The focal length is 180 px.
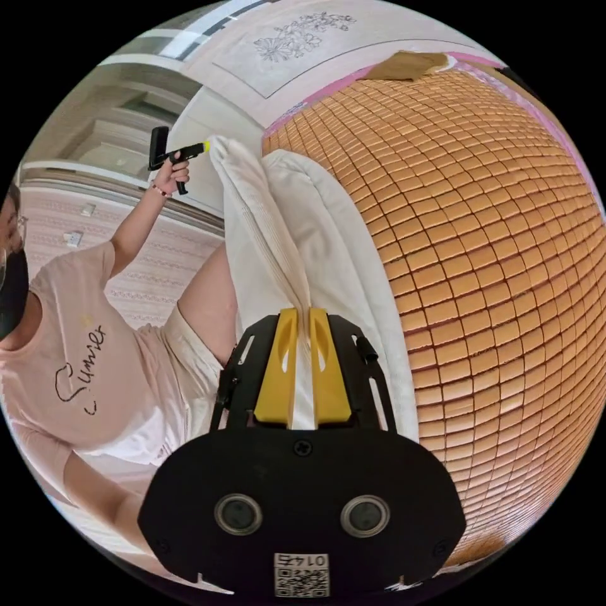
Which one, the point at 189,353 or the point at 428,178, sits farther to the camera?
the point at 189,353

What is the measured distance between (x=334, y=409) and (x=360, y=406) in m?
0.010

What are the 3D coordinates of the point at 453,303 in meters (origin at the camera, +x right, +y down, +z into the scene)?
(0.173, -0.006, 0.163)

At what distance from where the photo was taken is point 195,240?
4.000 feet

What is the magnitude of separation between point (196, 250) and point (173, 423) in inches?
51.90

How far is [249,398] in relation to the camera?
0.063 m

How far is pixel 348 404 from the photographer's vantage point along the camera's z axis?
62 mm

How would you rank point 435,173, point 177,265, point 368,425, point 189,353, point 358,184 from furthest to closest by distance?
point 177,265 → point 189,353 → point 358,184 → point 435,173 → point 368,425

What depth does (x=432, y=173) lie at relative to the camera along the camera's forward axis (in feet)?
0.587

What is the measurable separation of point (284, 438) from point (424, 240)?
0.808 ft

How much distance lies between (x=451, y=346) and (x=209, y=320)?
43.1 centimetres

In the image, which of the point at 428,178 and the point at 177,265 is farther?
the point at 177,265

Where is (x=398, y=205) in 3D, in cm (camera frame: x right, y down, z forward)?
(13.5, -14.7, 20.8)

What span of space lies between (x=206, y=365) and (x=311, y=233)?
36.2cm

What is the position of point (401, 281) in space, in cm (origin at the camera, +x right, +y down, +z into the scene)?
(12.0, -3.4, 20.0)

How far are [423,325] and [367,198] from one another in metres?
0.202

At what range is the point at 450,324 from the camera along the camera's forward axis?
0.163 m

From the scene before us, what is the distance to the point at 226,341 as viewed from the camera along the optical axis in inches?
15.59

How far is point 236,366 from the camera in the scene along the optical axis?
0.076 meters

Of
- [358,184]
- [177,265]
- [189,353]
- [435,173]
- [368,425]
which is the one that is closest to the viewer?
[368,425]

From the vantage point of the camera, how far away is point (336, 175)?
0.897 ft

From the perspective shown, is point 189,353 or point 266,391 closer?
point 266,391

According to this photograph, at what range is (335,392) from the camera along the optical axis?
67 millimetres
